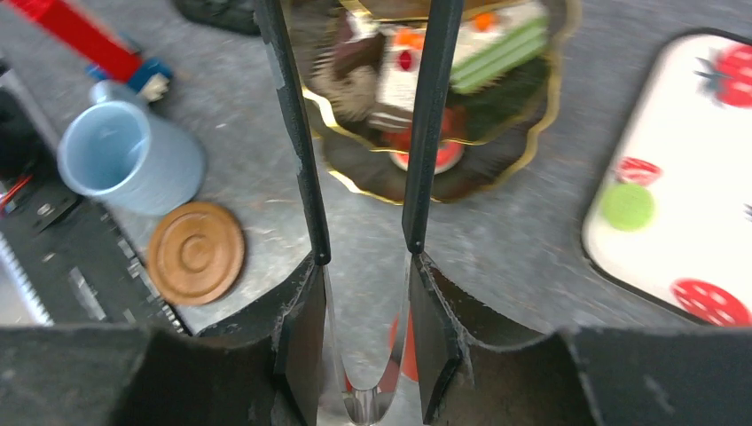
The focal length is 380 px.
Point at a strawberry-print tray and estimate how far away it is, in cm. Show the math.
Pixel: (667, 225)
Edge pixels: (666, 44), (666, 303)
Size in pixels = 303 − 44 = 259 px
Actual size ≈ 25.6 cm
Depth = focal length × actual size / size in pixels = 380 × 25.6 / 259 = 37.6 cm
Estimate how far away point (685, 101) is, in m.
0.367
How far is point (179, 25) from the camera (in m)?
0.468
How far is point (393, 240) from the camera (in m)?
0.386
